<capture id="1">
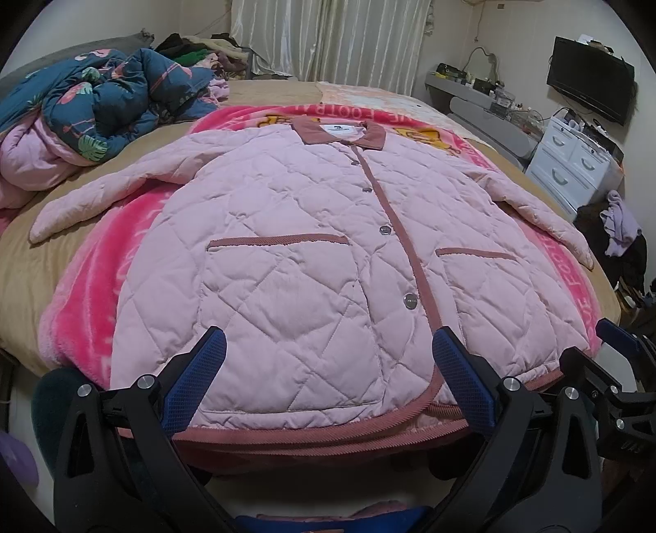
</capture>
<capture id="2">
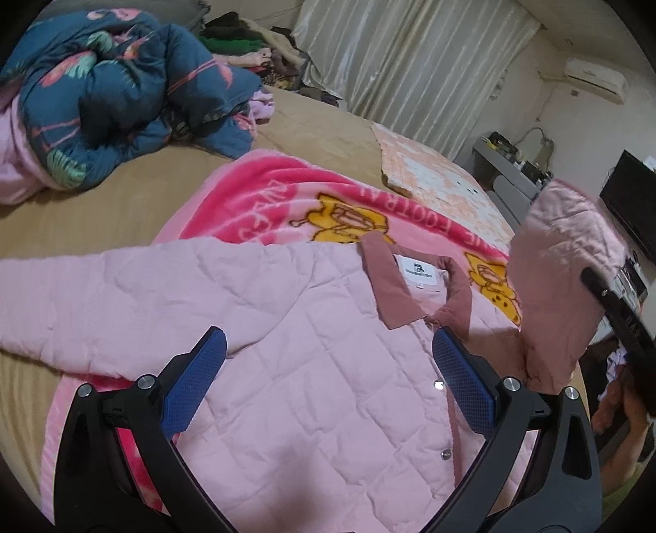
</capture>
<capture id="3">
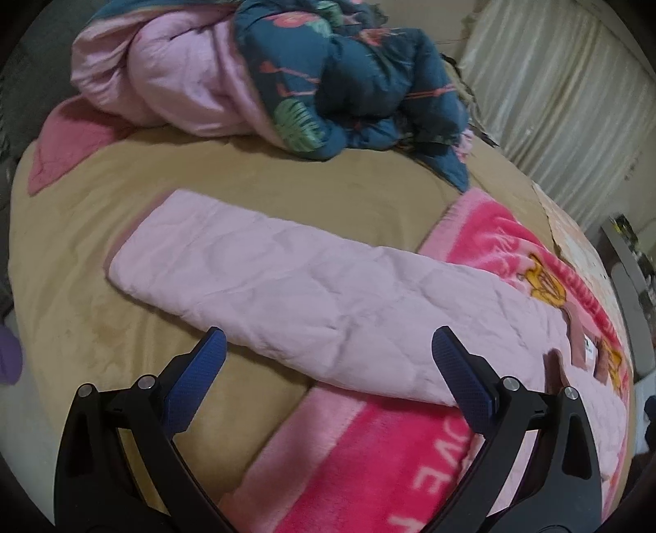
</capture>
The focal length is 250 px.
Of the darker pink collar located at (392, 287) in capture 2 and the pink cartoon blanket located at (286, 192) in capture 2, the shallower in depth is the darker pink collar.
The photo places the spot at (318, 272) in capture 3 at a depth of 246 mm.
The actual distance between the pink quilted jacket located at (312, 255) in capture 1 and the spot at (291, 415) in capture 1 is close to 143 mm.
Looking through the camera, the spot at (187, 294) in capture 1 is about 199 mm away.
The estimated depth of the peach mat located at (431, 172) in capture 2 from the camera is 1051 mm.
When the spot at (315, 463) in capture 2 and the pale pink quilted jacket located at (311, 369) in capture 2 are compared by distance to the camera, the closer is the spot at (315, 463) in capture 2.
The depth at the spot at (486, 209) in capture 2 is 1017 mm.
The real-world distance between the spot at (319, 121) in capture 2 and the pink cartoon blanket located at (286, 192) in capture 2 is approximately 712 mm.
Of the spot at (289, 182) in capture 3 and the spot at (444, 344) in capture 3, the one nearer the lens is the spot at (444, 344) in capture 3.
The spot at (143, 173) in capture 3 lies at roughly 320 mm from the camera.
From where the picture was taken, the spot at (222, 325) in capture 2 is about 231 mm away.
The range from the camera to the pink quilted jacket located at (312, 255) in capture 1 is 236 mm.
